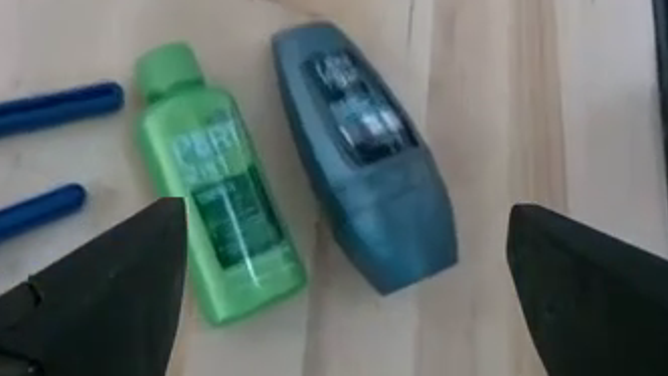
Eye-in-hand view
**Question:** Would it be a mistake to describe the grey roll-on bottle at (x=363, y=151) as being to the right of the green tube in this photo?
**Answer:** no

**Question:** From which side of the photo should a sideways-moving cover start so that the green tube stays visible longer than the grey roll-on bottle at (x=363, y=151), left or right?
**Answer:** right

